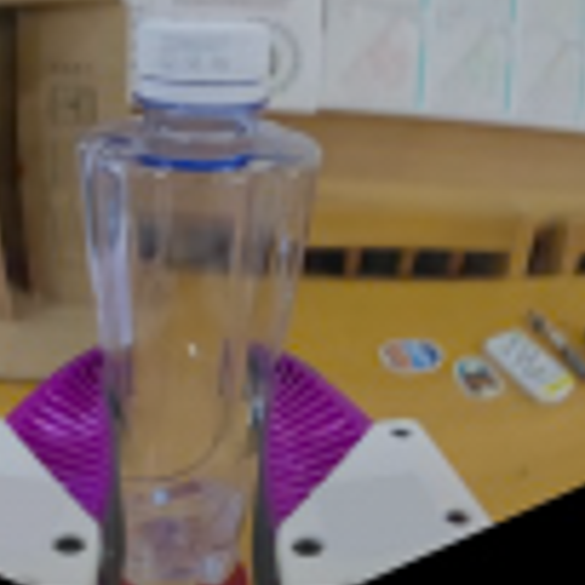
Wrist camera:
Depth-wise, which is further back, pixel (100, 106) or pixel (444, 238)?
pixel (444, 238)
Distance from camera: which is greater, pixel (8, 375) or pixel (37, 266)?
pixel (37, 266)
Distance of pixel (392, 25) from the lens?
50.3 centimeters
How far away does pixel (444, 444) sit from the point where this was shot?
37.9 centimeters
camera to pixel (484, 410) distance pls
41.3 centimeters
